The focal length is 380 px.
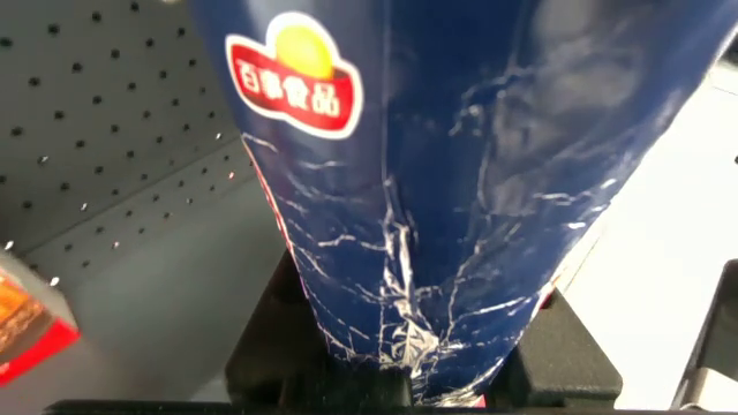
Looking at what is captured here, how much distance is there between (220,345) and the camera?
0.289 meters

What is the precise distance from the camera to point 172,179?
33.5 centimetres

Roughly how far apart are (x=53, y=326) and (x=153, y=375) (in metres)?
0.078

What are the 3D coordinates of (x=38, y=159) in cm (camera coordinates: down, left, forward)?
(-3.6, 22.6, 25.3)

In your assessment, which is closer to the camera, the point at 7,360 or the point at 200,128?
the point at 7,360

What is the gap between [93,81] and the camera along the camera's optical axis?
25.1 centimetres

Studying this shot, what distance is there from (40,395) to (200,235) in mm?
157

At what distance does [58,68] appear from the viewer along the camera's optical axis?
0.232 meters

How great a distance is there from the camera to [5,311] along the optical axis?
0.234 meters

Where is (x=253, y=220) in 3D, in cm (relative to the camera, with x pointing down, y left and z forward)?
(0.9, 11.4, 36.9)

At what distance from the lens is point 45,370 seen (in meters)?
0.266

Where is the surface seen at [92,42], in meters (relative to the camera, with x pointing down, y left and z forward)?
(-0.109, 0.178, 0.238)

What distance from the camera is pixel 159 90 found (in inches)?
11.27

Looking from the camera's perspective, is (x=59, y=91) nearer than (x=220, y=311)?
Yes

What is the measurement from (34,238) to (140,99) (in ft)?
0.419

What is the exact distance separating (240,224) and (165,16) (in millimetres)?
182

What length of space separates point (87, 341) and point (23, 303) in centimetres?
5.8

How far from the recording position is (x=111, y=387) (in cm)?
26.3

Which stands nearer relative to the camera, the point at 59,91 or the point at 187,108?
the point at 59,91

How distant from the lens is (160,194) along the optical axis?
0.334m
